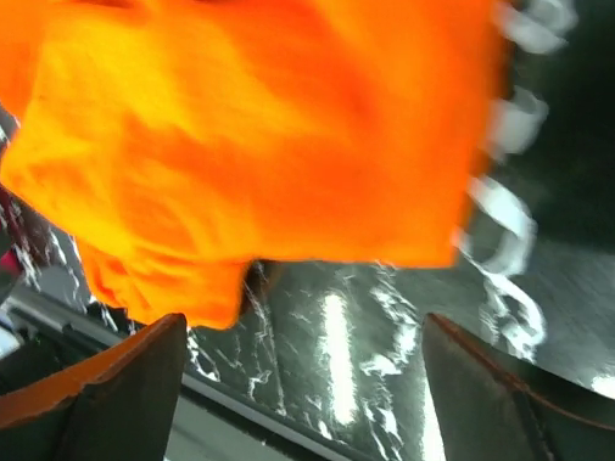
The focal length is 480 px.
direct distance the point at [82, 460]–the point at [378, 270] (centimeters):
15
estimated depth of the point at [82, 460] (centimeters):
8
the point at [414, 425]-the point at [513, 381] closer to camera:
point at [513, 381]
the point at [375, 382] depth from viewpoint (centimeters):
24
